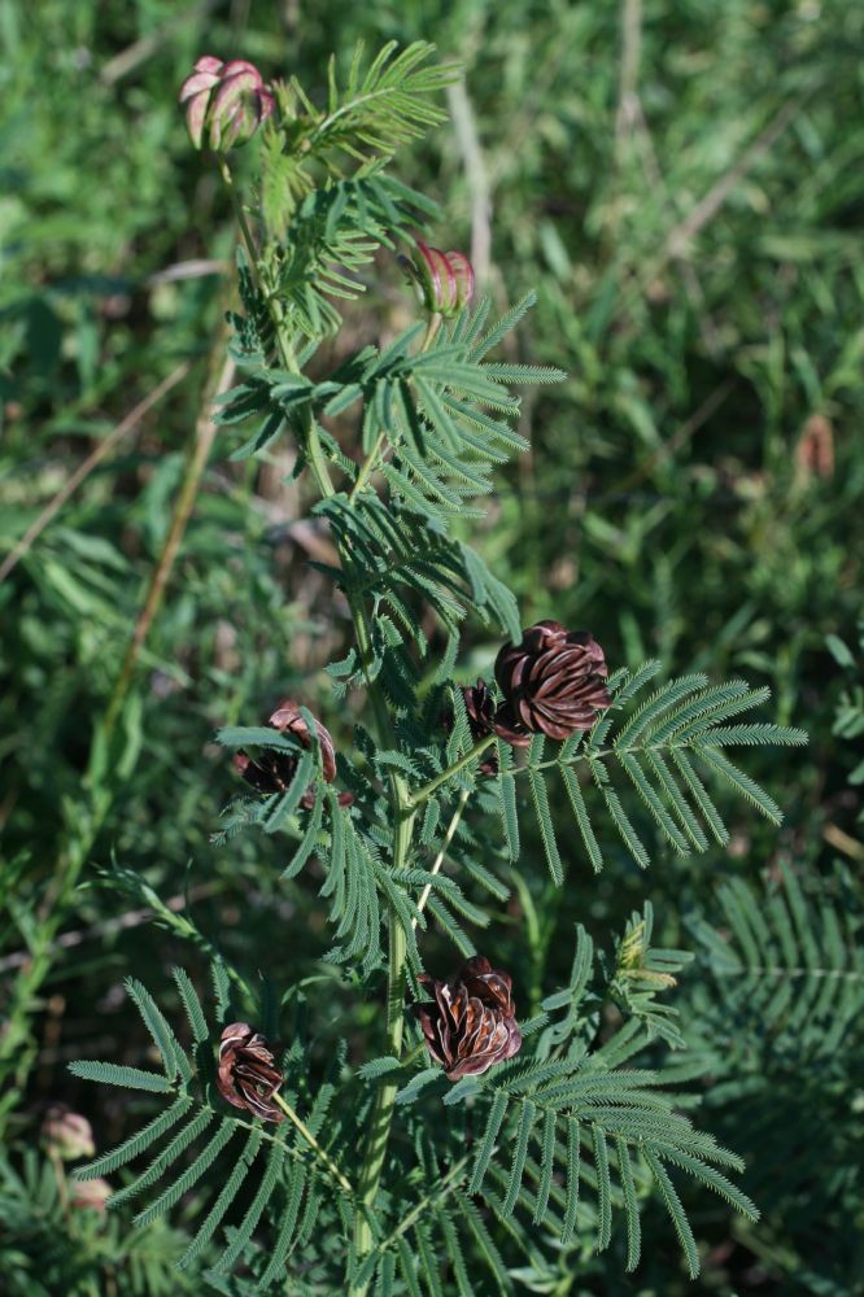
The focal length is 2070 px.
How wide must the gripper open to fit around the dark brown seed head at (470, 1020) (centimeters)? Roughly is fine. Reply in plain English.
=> The breadth of the dark brown seed head at (470, 1020) is about 2 centimetres.
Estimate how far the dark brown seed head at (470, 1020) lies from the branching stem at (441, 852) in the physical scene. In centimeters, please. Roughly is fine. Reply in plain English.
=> The 3D distance between the branching stem at (441, 852) and the dark brown seed head at (470, 1020) comes to 4 centimetres.
